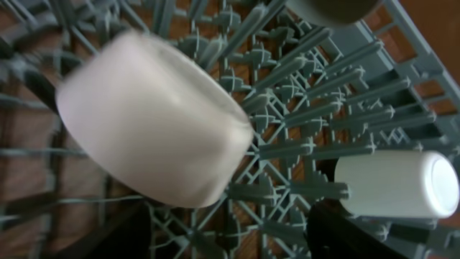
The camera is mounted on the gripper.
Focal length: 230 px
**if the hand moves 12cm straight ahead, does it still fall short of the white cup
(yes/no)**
No

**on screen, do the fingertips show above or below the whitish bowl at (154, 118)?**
Below

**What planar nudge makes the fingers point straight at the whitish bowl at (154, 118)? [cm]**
Left 3.6cm and up 2.8cm

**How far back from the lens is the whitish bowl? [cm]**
Approximately 11.5cm

